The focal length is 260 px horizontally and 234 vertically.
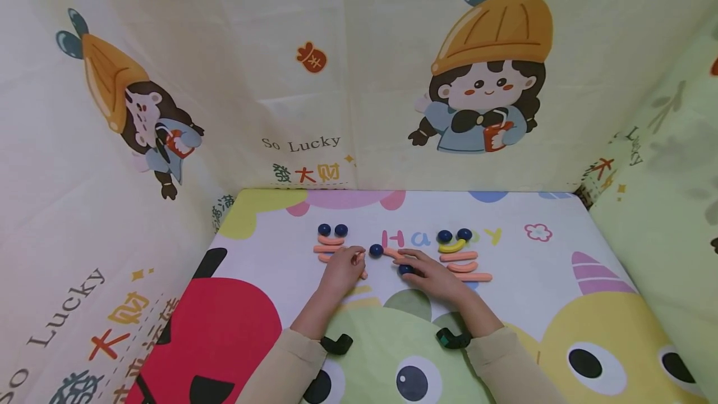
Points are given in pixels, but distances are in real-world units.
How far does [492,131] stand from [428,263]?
373 mm

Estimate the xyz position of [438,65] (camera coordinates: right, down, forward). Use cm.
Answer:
(15.6, -30.2, 51.5)

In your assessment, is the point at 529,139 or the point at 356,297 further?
the point at 529,139

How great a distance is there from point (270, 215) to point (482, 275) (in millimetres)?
572

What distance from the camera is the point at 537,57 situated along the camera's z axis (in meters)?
0.49

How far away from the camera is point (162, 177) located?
1.891ft

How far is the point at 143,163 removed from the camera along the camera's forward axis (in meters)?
0.52

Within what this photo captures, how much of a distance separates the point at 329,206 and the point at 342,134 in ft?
0.77

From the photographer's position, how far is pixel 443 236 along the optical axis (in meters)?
0.64

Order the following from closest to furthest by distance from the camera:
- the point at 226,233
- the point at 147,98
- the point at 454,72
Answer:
the point at 454,72 → the point at 147,98 → the point at 226,233

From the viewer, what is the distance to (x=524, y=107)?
1.858ft

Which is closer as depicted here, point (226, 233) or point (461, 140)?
point (461, 140)

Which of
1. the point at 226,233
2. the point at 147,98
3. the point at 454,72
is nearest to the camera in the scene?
the point at 454,72

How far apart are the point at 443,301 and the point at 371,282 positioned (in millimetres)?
159

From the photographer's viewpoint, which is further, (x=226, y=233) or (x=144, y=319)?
(x=226, y=233)

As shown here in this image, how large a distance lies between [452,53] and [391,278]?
0.53 metres

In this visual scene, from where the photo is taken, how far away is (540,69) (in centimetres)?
50.8

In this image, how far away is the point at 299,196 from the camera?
0.79 m

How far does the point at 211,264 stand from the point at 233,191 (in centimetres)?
31.4

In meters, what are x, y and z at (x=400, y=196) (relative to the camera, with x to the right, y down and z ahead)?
(0.119, -0.018, 0.766)

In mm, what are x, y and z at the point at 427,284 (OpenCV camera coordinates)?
(137, 189, 532)

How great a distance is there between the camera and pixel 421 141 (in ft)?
2.14

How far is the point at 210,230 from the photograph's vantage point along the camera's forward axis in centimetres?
78.5
